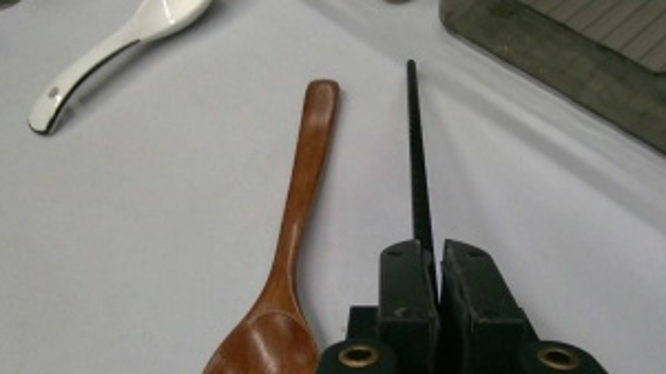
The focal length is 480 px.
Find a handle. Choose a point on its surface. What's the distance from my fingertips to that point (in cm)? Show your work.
Where the fingertips would meet: at (420, 280), depth ~ 11.2 cm
Handle: at (45, 111), depth ~ 23.0 cm
Ahead = object depth - fingertip depth = 23.0 - 11.2 = 11.8 cm
Right of the fingertips ~ -17.1 cm
Down from the fingertips ~ -7.3 cm
Distance = sqrt(ahead**2 + right**2 + down**2) = sqrt(11.8**2 + (-17.1)**2 + (-7.3)**2) = 22.0 cm
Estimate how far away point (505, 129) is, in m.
0.202
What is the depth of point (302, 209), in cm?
18.5
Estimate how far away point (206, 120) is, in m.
0.225
